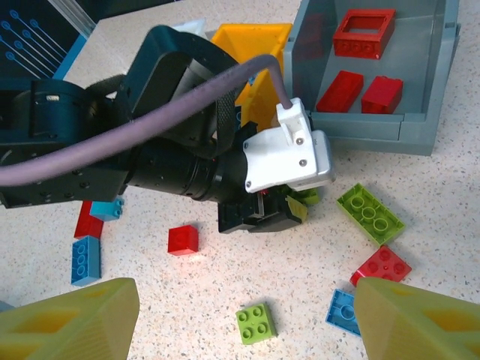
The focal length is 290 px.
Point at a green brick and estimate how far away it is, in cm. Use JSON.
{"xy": [382, 226], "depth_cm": 29.3}
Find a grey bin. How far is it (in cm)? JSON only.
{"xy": [418, 54], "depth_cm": 37.6}
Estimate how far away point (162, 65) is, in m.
0.170
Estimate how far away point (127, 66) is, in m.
0.645
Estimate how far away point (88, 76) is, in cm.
69.2
